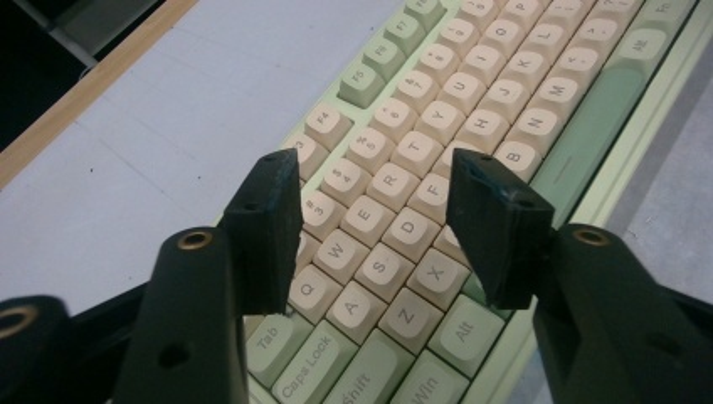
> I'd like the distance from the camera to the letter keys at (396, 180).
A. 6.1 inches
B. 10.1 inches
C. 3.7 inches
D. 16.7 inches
A
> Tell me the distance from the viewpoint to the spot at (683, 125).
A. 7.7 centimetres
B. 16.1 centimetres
B
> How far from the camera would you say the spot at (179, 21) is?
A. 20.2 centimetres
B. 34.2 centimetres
B
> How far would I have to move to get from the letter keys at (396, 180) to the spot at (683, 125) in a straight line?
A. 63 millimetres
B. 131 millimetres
B
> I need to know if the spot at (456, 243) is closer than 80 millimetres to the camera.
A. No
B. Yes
A
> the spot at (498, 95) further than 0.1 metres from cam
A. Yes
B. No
A
